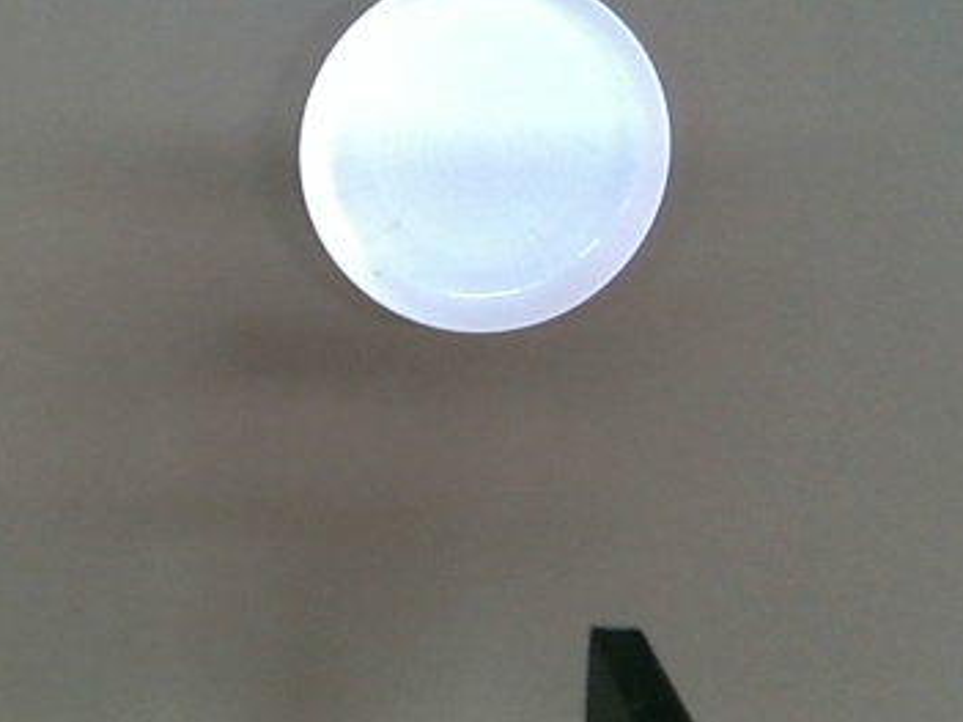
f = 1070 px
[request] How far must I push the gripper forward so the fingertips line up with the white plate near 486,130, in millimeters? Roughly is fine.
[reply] Around 392 mm.
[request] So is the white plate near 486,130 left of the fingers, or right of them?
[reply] Right.
